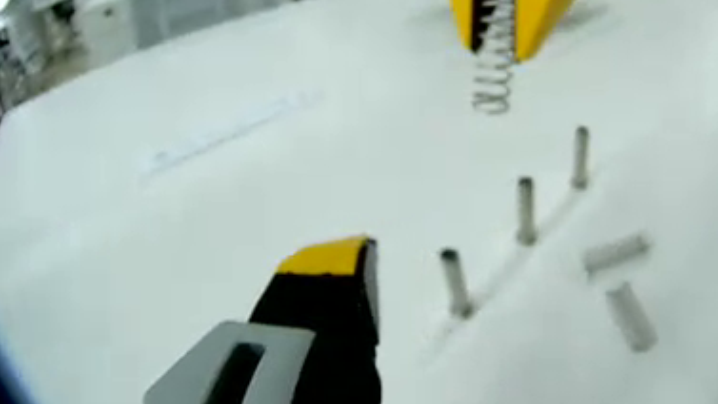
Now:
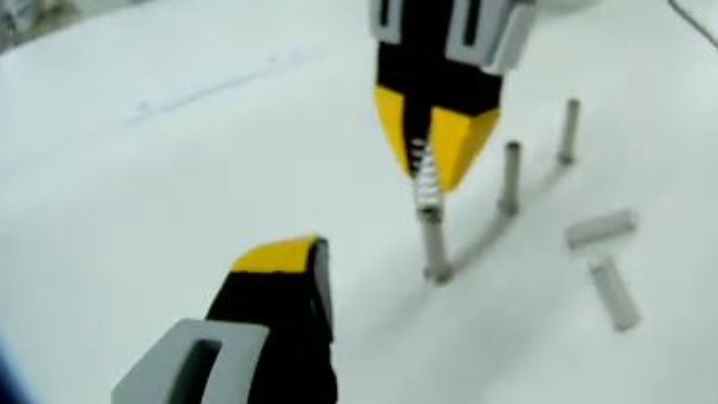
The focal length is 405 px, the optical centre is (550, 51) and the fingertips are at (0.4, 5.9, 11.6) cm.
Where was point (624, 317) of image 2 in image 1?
[640, 339]
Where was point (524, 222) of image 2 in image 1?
[542, 250]
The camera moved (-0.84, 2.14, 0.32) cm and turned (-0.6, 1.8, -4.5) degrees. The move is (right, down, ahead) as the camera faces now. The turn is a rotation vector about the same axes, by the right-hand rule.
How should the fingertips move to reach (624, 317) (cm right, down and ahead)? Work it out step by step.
Match in image 1: (640, 339)
Lens distortion: too large to triangulate
Estimated depth ≈ 19.5 cm
Right of the camera ≈ 4.3 cm
Down from the camera ≈ 15.4 cm
From the fingertips = (right, down, depth) - fingertips = (4.3, 15.4, 19.5) - (0.4, 5.9, 11.6) = (3.9, 9.5, 7.9) cm
Between the fingers? no
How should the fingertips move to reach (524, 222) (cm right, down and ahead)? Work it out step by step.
Match in image 1: (542, 250)
Lens distortion: too large to triangulate
Estimated depth ≈ 26.7 cm
Right of the camera ≈ -1.8 cm
Down from the camera ≈ 12.0 cm
From the fingertips = (right, down, depth) - fingertips = (-1.8, 12.0, 26.7) - (0.4, 5.9, 11.6) = (-2.2, 6.1, 15.1) cm
Between the fingers? no
